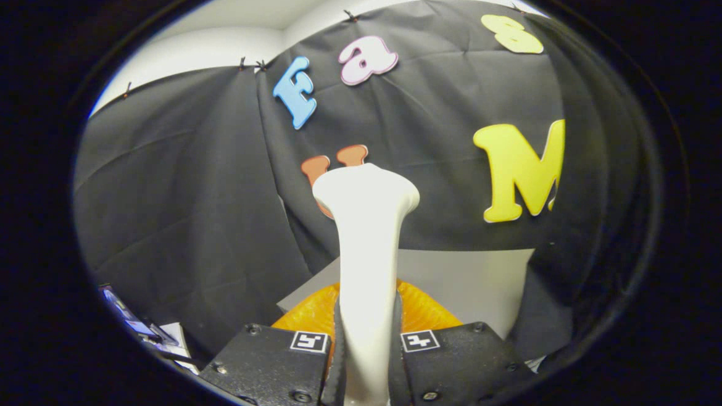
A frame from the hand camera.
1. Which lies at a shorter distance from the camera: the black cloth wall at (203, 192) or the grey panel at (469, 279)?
grey panel
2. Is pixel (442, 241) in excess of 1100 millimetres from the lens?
No.
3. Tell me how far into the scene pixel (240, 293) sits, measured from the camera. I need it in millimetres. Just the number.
665
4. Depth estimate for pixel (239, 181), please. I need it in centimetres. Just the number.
72.2
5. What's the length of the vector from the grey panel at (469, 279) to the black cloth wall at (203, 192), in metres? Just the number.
0.893
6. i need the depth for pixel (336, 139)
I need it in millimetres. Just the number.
658
